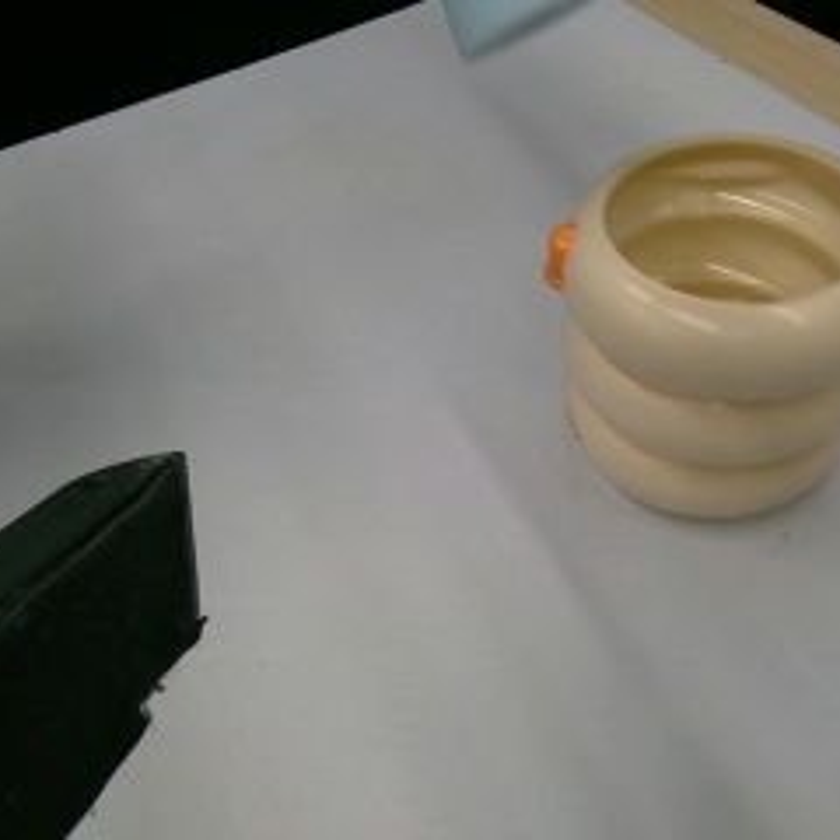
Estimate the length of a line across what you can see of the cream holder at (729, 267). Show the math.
True size ~ 12.6 cm
Opposite edges: (728, 138), (728, 516)
Apparent size = 516 - 138 = 378 px
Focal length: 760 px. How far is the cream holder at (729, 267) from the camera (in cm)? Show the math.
Distance = focal length * true size / apparent size = 760 * 12.6 / 378 = 25.3 cm
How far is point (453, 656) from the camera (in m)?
0.25
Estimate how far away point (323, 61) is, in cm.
51.1
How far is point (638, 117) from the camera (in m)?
0.43
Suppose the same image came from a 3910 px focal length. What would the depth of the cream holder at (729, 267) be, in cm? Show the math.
Distance = focal length * true size / apparent size = 3910 * 12.6 / 378 = 130.3 cm
